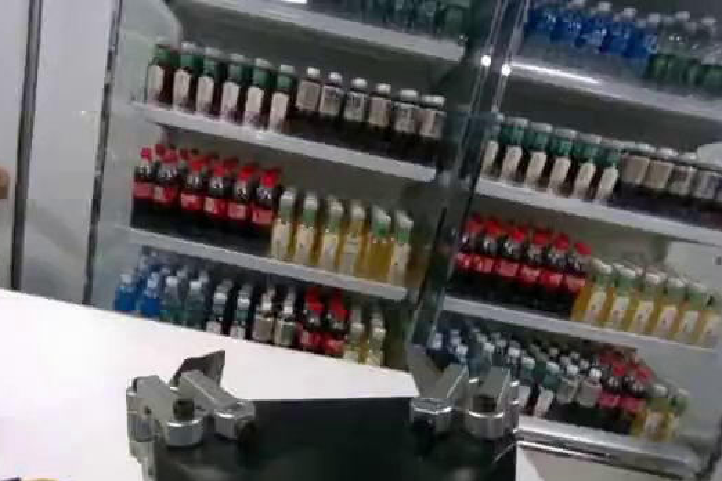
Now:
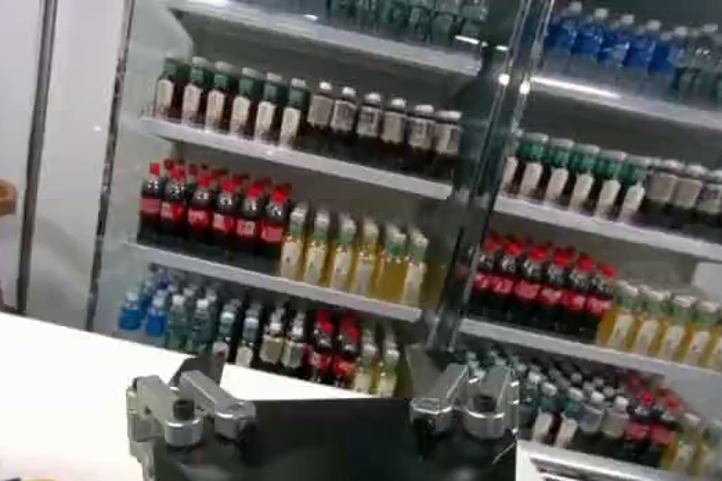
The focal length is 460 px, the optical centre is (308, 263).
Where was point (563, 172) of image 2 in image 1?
[542, 155]
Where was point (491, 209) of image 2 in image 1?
[473, 191]
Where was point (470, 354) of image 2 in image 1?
[453, 331]
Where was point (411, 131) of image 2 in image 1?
[396, 116]
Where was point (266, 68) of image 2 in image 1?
[254, 54]
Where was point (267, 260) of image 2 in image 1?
[258, 242]
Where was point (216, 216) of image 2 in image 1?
[208, 199]
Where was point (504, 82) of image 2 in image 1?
[485, 67]
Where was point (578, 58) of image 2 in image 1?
[557, 44]
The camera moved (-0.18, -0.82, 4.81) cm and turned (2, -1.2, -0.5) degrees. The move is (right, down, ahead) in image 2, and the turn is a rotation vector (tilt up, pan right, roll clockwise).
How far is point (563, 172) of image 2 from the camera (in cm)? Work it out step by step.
In image 1: (542, 155)
Lens distortion: small
Corrected for the turn = (542, 155) rotated by (-2, 1.2, 0.5) degrees = (553, 173)
Parallax in x = 553 - 563 = -10 px
Pixels from centre = 553 - 308 = 245 px
Depth = (focal length × move right - pixels from centre × move ahead) / parallax = (460 × (-0.18) - 245 × 4.81) / (-10) = (-82.8 - 1178.45) / (-10) = -1261.25 / (-10) = 126.1 cm
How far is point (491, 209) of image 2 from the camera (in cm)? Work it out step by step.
In image 1: (473, 191)
Lens distortion: small
Corrected for the turn = (473, 191) rotated by (-2, 1.2, 0.5) degrees = (484, 208)
Parallax in x = 484 - 491 = -7 px, too small to triangulate
Depth by eye ≈ 117.4 cm
